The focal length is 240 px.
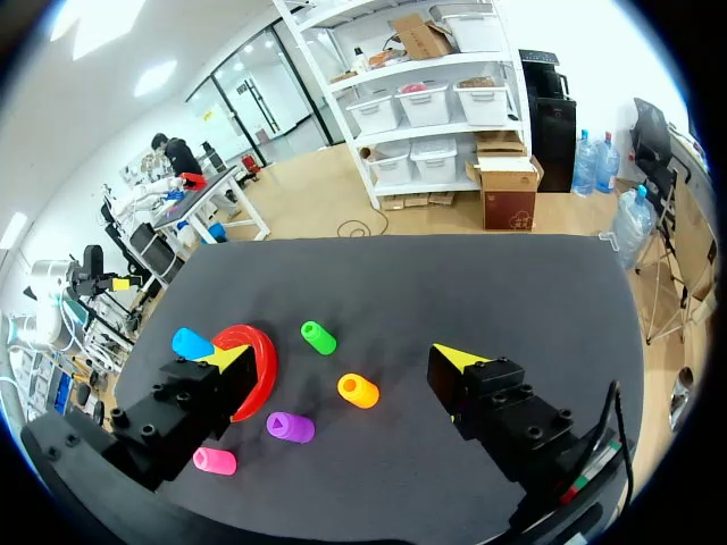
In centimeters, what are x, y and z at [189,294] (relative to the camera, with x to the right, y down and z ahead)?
(-46.4, 8.4, 57.8)

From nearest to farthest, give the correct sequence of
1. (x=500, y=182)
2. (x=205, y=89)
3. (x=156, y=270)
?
(x=500, y=182)
(x=156, y=270)
(x=205, y=89)

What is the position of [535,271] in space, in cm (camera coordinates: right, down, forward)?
(26.2, 0.9, 26.6)

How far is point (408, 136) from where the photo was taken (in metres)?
1.345

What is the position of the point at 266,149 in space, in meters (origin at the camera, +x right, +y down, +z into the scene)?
(-1.718, -2.382, 4.308)

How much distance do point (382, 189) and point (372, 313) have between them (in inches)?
62.94

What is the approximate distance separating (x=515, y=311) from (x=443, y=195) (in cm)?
162.0

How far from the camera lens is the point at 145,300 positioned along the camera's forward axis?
2.589 meters

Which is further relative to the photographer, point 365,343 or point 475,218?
point 475,218

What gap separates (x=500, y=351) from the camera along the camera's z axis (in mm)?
226

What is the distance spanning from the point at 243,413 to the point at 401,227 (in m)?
1.549

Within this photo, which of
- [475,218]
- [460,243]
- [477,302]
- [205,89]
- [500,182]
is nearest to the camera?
[477,302]

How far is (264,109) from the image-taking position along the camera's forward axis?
3.662 m

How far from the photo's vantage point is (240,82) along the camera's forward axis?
3200mm

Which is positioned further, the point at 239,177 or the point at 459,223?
the point at 239,177

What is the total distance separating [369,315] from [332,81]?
5.083 ft

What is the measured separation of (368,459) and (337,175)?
2757 millimetres

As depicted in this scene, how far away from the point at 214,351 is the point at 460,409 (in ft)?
1.079

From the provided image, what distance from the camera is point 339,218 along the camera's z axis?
6.619 feet

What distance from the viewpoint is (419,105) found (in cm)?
113.5

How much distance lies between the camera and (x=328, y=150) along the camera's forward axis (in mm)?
3481

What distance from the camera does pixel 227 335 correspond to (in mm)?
371

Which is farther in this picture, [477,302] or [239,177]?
[239,177]
